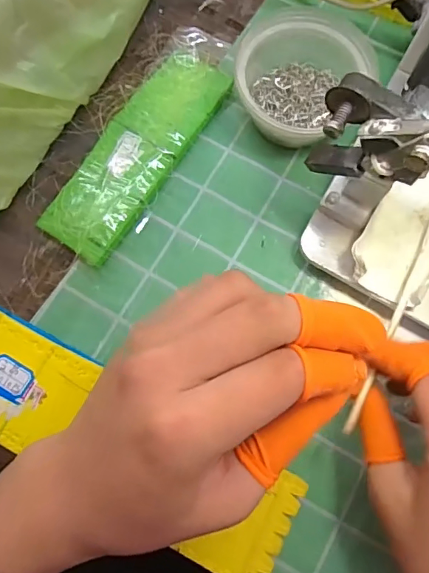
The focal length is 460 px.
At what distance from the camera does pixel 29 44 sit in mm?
291

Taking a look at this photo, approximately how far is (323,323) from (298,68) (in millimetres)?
261

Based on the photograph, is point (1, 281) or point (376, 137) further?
point (1, 281)

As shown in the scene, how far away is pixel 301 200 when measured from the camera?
0.349m

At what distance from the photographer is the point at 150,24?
0.379 metres

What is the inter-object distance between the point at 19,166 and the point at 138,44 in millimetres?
149

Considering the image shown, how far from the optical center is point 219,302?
18.3 centimetres

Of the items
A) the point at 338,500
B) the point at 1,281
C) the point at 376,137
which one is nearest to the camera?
the point at 376,137

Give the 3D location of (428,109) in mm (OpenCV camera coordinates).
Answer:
(107, -89, 225)

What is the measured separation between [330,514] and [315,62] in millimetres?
329

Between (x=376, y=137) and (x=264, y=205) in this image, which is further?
(x=264, y=205)

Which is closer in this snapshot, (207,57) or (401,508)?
(401,508)

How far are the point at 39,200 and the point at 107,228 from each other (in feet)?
0.195

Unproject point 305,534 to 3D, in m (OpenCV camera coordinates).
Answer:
(0.058, 0.156, 0.300)

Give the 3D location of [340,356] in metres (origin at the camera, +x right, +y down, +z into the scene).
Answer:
(0.051, 0.028, 0.190)

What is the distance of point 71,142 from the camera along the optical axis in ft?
1.171

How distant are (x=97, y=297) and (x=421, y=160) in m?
0.224

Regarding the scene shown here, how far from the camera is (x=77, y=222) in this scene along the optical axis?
1.083 feet

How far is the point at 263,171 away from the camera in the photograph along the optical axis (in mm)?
354

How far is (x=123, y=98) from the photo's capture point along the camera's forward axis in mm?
363

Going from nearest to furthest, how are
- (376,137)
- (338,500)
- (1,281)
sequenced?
(376,137) → (338,500) → (1,281)

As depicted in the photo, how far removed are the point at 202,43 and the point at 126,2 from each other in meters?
0.064

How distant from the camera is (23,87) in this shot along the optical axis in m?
0.299
